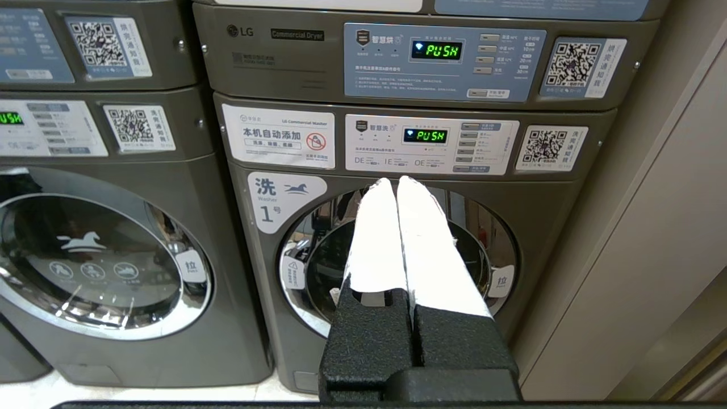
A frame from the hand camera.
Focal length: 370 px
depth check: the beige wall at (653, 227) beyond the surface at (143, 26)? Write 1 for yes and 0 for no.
1
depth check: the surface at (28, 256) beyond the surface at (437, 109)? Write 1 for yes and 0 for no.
1
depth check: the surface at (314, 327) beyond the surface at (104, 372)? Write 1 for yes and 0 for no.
0
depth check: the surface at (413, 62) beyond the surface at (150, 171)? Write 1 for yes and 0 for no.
0
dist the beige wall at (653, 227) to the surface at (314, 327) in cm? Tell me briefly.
The distance from the beige wall at (653, 227) to the surface at (314, 327) is 76.4 cm.
